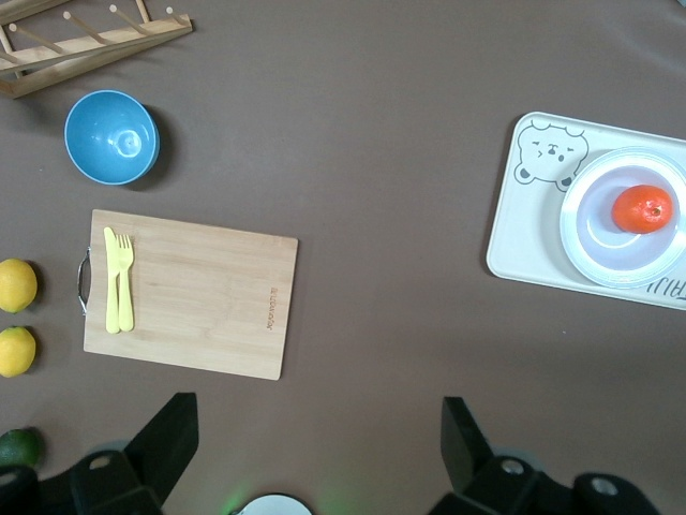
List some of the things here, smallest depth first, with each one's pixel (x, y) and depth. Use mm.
wooden dish rack: [49, 63], 601 mm
red tomato: [642, 208], 613 mm
blue bowl: [110, 137], 638 mm
yellow lemon: [18, 281], 643 mm
white tray: [548, 150], 660 mm
yellow lemon: [17, 346], 663 mm
yellow fork: [125, 248], 665 mm
yellow knife: [113, 325], 678 mm
wooden cutting board: [215, 298], 679 mm
white plate: [607, 255], 681 mm

